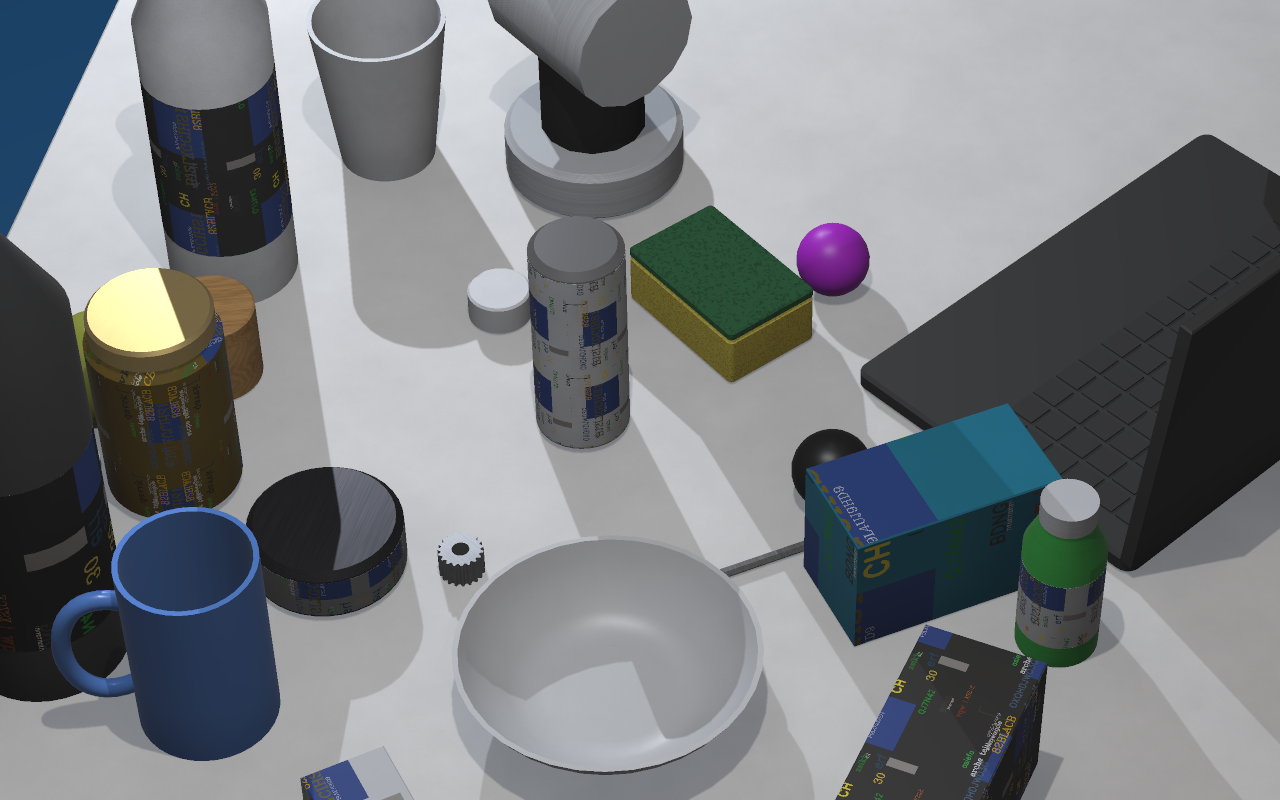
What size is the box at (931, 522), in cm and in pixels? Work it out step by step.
Physical size ≈ 14.9 cm
Opposite edges: (804, 566), (1062, 478)
Apparent size = √((1062 - 804)² + (566 - 478)²) = 273 px
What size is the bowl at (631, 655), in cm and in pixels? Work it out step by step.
Physical size ≈ 16.0 cm
Opposite edges: (452, 655), (763, 655)
Apparent size = 763 - 452 = 311 px
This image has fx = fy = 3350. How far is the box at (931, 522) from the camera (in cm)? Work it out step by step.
Distance = focal length · physical size / apparent size = 3350 · 14.9 / 273 = 182.8 cm
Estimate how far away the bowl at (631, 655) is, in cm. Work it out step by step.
Distance = focal length · physical size / apparent size = 3350 · 16.0 / 311 = 172.3 cm
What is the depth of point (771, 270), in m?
1.916
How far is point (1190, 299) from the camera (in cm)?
193.2
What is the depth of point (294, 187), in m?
2.036
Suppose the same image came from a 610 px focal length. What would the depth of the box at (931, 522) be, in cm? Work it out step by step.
Distance = focal length · physical size / apparent size = 610 · 14.9 / 273 = 33.3 cm
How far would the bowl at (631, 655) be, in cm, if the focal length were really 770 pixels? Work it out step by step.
Distance = focal length · physical size / apparent size = 770 · 16.0 / 311 = 39.6 cm
